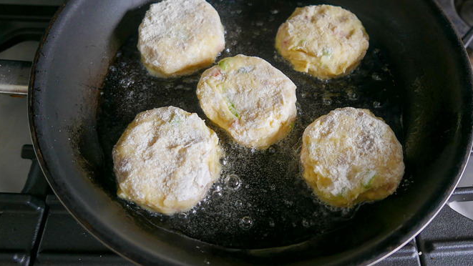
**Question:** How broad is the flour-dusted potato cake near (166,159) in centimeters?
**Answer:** The flour-dusted potato cake near (166,159) measures 7.6 cm across.

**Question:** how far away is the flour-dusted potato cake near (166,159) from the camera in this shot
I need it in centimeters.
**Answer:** In this image, the depth of the flour-dusted potato cake near (166,159) is roughly 31.5 cm.

